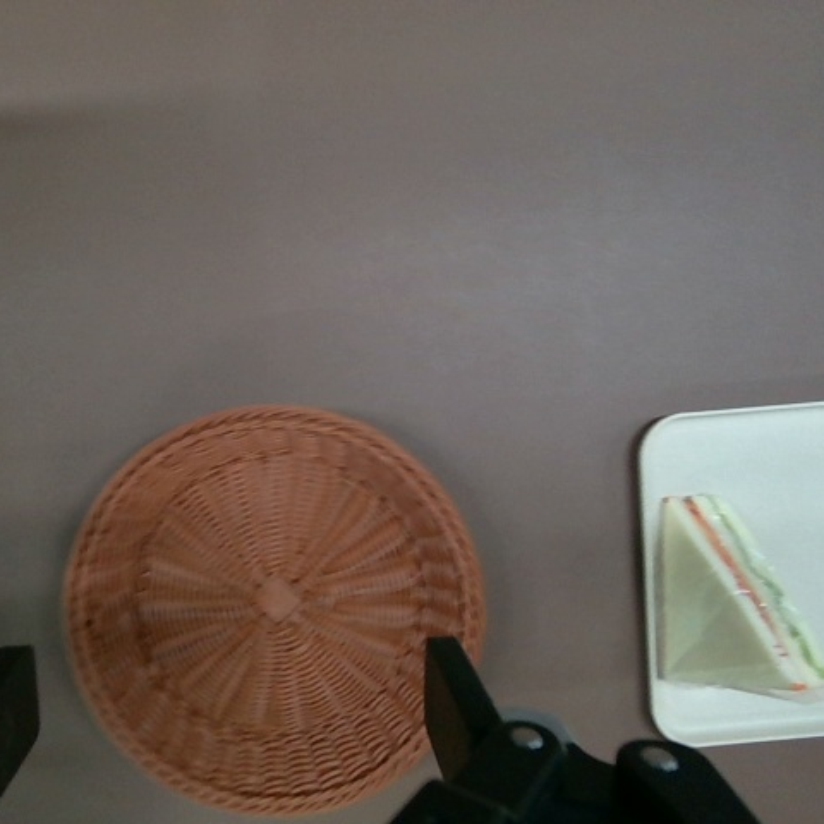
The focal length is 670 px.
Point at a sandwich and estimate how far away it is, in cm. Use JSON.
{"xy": [742, 596], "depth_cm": 45.1}
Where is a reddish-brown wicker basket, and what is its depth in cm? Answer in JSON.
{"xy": [275, 601], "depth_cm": 50.6}
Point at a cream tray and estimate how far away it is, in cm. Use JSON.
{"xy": [783, 464], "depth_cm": 51.6}
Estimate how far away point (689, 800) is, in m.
0.089
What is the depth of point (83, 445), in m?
0.511
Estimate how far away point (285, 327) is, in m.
0.508
